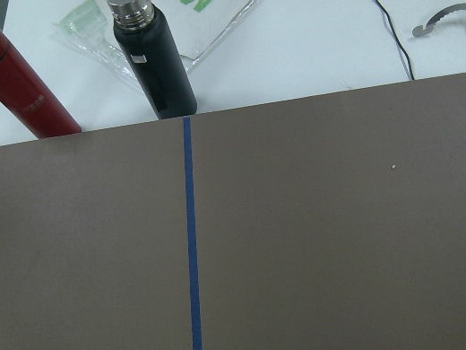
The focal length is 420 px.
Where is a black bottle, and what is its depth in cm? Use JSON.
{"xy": [152, 62], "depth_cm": 56.2}
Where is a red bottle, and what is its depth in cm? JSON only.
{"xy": [16, 81], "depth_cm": 55.2}
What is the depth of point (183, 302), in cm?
46.3
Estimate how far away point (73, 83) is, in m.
0.712
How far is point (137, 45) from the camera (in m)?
0.540
